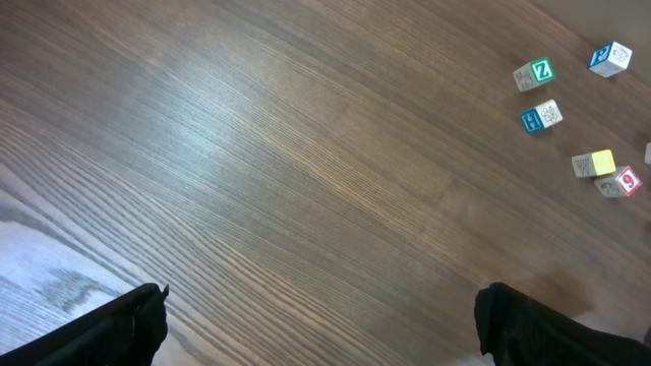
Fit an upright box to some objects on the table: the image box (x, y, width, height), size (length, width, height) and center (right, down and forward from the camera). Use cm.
1. wooden alphabet block: [521, 100, 42, 34]; [3.5, 3.0, 3.1]; [28.4, -8.6, 43.6] cm
2. wooden alphabet block: [572, 149, 44, 29]; [3.1, 3.0, 3.2]; [35.8, -2.4, 43.8] cm
3. wooden alphabet block: [514, 58, 41, 34]; [3.2, 3.2, 3.2]; [27.9, -14.4, 44.1] cm

